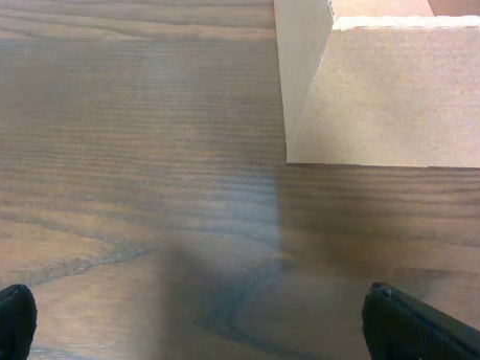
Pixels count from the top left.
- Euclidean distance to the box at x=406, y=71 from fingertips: 13.6 centimetres
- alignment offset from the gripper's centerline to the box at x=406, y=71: right: 9.2 centimetres / up: 5.6 centimetres
